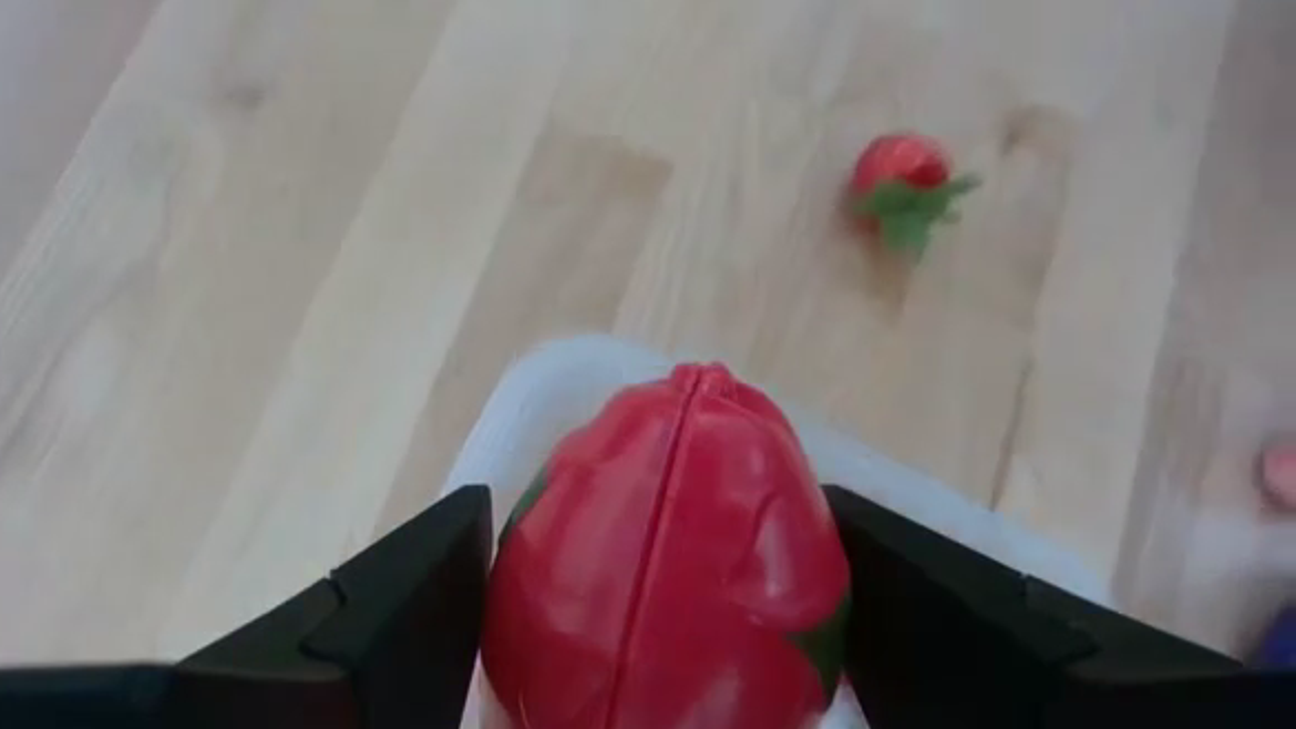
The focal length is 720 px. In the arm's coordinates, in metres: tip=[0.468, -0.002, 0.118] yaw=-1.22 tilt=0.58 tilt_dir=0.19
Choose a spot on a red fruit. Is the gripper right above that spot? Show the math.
Red fruit: pixel (665, 579)
Going straight down, the gripper lands at: (659, 523)
Error right in the image ≈ -0.005 m
Error up in the image ≈ -0.008 m
Image right, in the arm's axes = (cos(yaw), sin(yaw)) = (cos(-1.22), sin(-1.22)) = (0.344, -0.939)
Image up, in the arm's axes = (-sin(yaw), cos(yaw)) = (0.939, 0.344)
Move = error right × image right + error up × image up = -0.005 × (0.344, -0.939) + (-0.008) × (0.939, 0.344) = (-0.009, 0.002) m
New position = tip + move = (0.468, -0.002) + (-0.009, 0.002) = (0.459, 0.000) m
Distance to move = √((-0.009)² + 0.002²) = 0.009 m
Lined up (within 0.02 m)? 0.009 < 0.02, so yes
